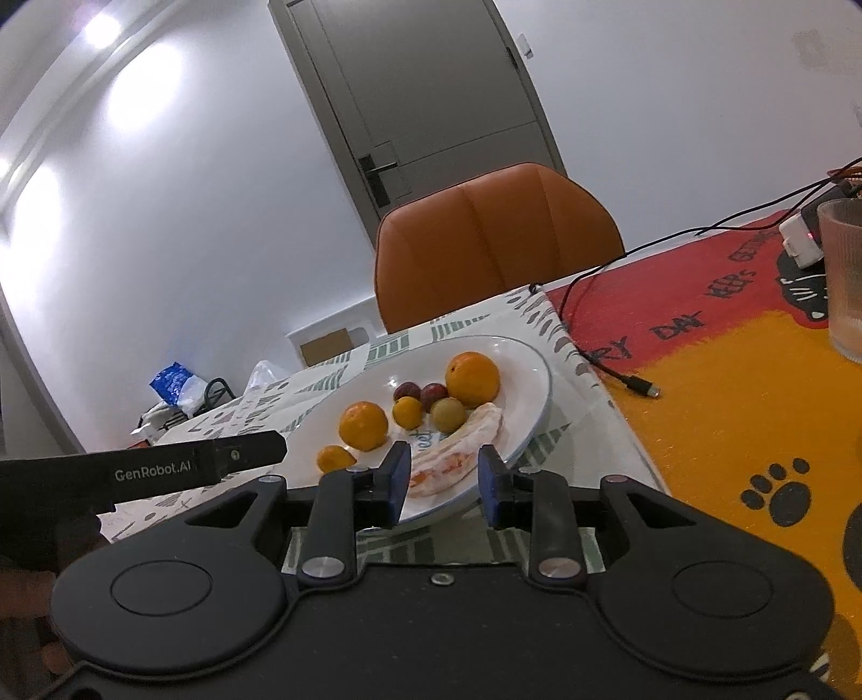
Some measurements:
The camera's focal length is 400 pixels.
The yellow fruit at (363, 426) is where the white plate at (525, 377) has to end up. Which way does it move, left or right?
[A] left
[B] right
A
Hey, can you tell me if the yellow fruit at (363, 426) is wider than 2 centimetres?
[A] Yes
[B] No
A
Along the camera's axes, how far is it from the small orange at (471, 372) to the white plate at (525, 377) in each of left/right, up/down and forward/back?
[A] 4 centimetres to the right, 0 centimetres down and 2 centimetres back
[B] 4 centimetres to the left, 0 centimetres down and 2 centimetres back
A
